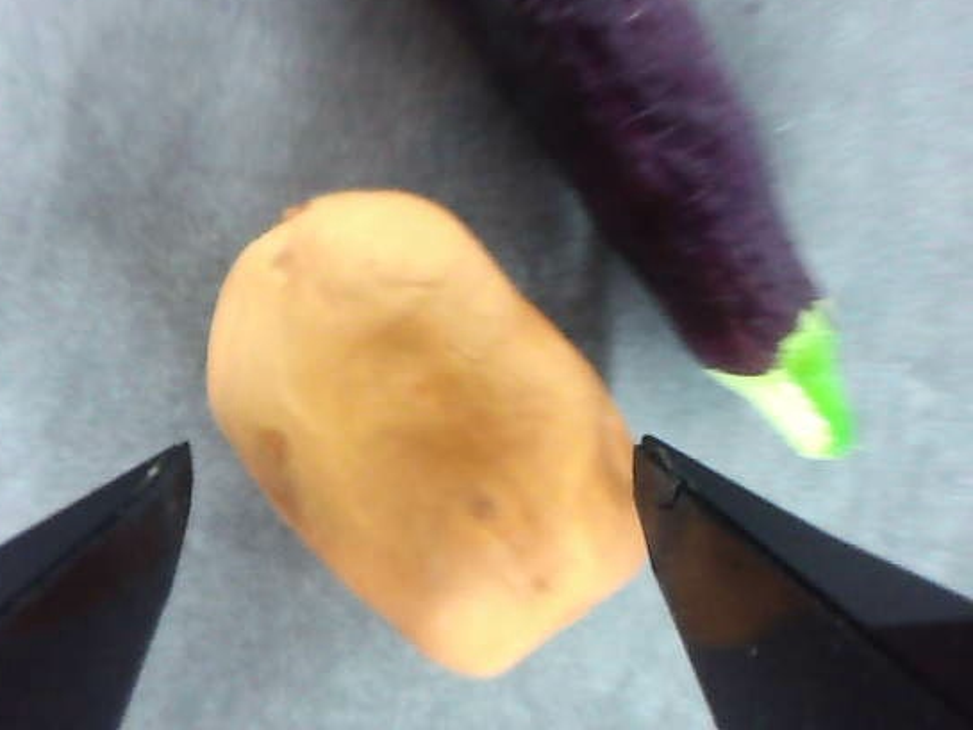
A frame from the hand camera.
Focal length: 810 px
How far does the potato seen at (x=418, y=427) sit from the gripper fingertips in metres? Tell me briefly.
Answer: 0.007 m.
